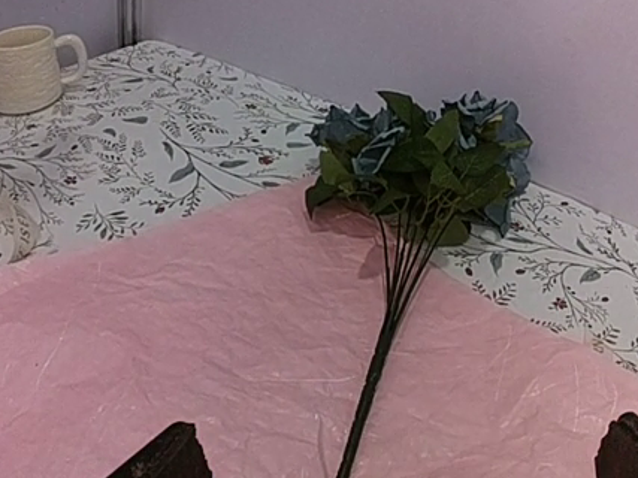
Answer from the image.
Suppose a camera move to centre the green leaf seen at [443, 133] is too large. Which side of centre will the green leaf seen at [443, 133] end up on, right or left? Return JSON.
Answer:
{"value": "left"}
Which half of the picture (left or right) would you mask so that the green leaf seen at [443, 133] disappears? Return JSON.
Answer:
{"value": "right"}
